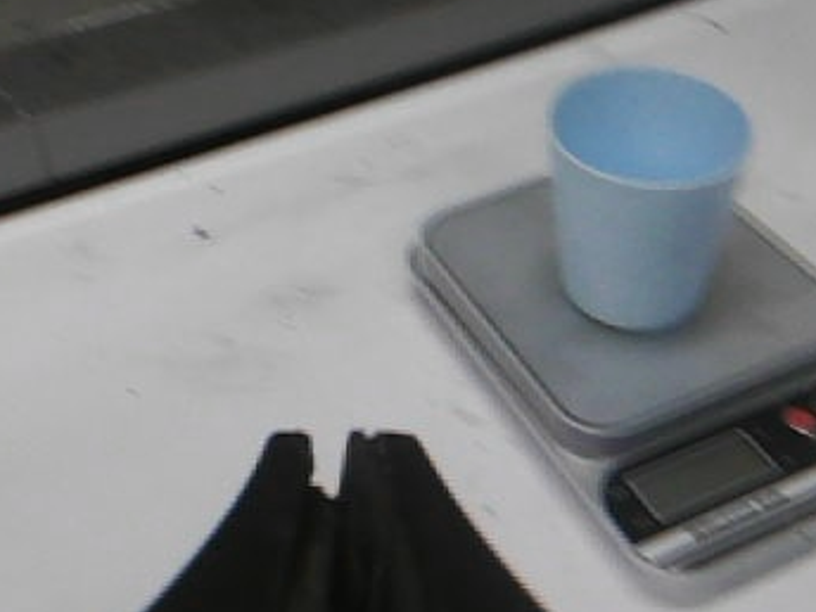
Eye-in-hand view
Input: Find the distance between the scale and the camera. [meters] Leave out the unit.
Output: 0.444
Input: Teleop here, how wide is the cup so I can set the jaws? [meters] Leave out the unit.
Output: 0.064
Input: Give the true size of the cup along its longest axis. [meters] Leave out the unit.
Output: 0.103
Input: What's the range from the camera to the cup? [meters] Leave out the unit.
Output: 0.473
